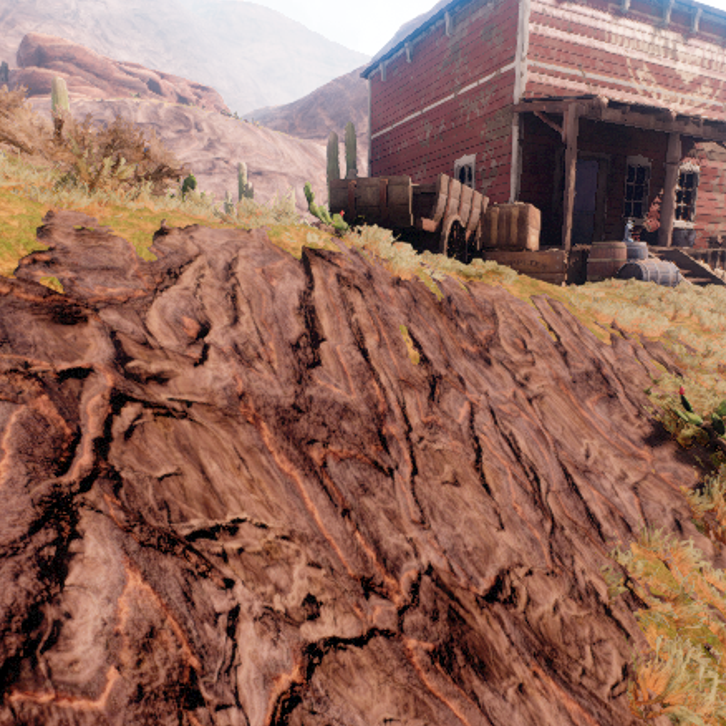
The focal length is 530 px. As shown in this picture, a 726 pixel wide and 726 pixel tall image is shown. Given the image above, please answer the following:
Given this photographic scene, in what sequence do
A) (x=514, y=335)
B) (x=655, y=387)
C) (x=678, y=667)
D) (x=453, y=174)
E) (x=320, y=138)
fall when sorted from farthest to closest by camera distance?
1. (x=320, y=138)
2. (x=453, y=174)
3. (x=655, y=387)
4. (x=514, y=335)
5. (x=678, y=667)

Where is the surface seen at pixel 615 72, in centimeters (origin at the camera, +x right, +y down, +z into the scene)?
(622, -714, 1299)

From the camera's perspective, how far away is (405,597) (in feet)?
6.91

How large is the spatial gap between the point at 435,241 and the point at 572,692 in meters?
6.13

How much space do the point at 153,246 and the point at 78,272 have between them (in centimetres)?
52

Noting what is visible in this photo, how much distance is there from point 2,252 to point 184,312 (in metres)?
0.74

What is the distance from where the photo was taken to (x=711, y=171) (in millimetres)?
14996

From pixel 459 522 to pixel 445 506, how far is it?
4.5 inches

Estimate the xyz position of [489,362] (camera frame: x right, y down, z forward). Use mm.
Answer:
(1038, -5, 4290)

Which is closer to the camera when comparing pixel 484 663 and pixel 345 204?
pixel 484 663

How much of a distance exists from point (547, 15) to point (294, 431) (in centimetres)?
1331

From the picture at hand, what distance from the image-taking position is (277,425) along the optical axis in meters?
2.33

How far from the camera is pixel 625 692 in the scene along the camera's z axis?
2.42 m

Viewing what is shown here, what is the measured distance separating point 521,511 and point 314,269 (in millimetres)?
1946

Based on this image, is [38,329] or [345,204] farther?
[345,204]

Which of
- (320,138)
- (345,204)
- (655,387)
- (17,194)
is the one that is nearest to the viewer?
(17,194)

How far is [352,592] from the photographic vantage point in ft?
6.51

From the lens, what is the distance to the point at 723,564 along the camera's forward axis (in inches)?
132

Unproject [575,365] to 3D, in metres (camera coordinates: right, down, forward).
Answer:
(1.98, 0.03, 4.86)

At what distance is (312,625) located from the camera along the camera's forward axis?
1.77 metres

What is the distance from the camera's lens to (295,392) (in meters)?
2.54

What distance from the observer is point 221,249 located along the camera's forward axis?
3.10 meters

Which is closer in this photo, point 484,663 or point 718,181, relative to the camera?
point 484,663
